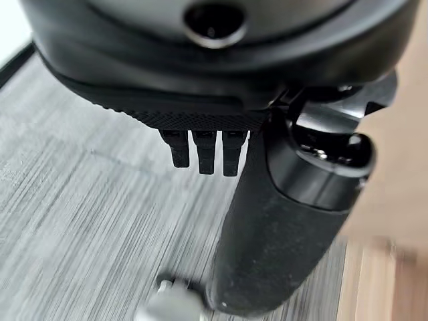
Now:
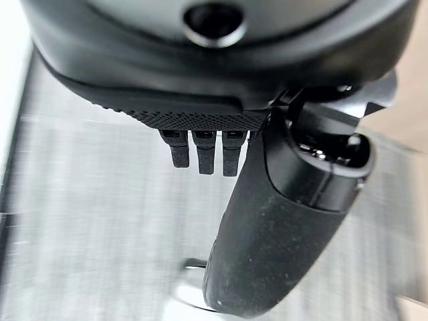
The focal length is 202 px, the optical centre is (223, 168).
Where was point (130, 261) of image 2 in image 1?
[18, 287]
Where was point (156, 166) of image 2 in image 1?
[89, 195]
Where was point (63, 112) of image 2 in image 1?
[29, 119]
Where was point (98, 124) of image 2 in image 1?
[54, 139]
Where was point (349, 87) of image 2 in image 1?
on the gripper
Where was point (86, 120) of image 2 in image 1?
[45, 132]
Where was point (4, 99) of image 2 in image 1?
out of view
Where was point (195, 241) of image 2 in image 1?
[92, 290]
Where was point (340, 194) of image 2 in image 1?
on the gripper
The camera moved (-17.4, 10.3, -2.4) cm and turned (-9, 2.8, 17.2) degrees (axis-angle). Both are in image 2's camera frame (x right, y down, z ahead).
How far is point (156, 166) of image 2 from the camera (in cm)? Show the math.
Match in image 1: (89, 195)
Lens distortion: small
With the camera's turn undone = (89, 195) rotated by (9, -2.8, -17.2) degrees = (87, 204)
Parallax in x = 87 - 156 = -69 px
Pixels from centre = 87 - 223 = -136 px
Depth = (focal length * move right - pixels from centre * move ahead) / parallax = (202 * (-17.4) - (-136) * (-2.4)) / (-69) = (-3514.8 - 326.4) / (-69) = -3841.2 / (-69) = 55.7 cm
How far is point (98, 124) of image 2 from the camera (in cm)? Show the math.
Match in image 1: (54, 139)
Lens distortion: small
With the camera's turn undone = (54, 139) rotated by (9, -2.8, -17.2) degrees = (28, 161)
Parallax in x = 28 - 98 = -70 px
Pixels from centre = 28 - 223 = -195 px
Depth = (focal length * move right - pixels from centre * move ahead) / parallax = (202 * (-17.4) - (-195) * (-2.4)) / (-70) = (-3514.8 - 468) / (-70) = -3982.8 / (-70) = 56.9 cm
